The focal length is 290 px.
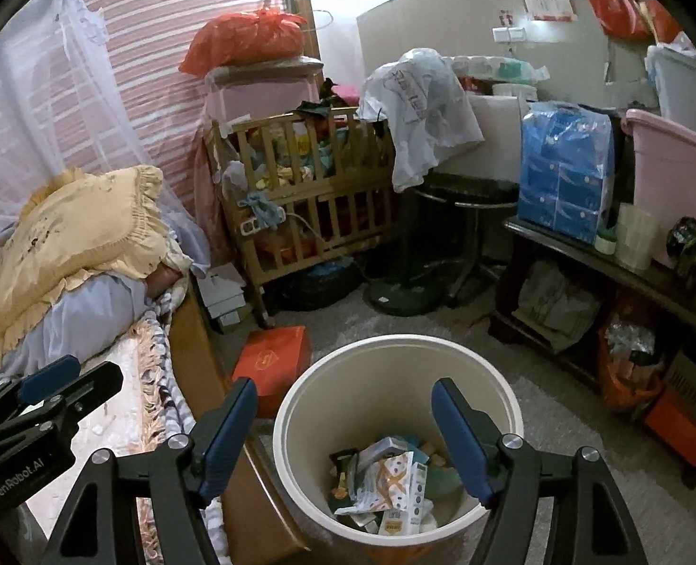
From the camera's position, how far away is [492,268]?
121.3 cm

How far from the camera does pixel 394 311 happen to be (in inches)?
46.58

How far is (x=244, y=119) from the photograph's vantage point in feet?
2.846

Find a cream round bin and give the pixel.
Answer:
(319, 388)

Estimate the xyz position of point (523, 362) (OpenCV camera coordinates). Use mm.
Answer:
(596, 259, 837)

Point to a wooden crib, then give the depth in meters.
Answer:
(304, 198), 1.097 meters

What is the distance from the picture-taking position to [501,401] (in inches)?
10.93

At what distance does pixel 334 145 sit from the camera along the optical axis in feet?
3.529

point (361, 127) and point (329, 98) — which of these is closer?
point (361, 127)

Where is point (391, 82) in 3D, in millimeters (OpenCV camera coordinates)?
(145, -660, 788)

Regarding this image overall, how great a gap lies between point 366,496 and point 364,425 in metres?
0.128

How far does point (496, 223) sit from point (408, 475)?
1186 mm

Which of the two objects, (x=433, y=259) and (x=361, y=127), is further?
(x=433, y=259)

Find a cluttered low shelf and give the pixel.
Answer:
(622, 274)

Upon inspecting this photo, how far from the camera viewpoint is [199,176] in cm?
136.1

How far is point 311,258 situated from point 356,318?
0.311 meters

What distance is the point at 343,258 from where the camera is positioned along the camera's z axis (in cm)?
129.4

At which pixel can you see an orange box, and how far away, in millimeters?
(273,359), 878 millimeters

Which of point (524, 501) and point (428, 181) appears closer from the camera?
point (524, 501)

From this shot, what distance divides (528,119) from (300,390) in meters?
0.887

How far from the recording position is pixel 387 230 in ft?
4.461
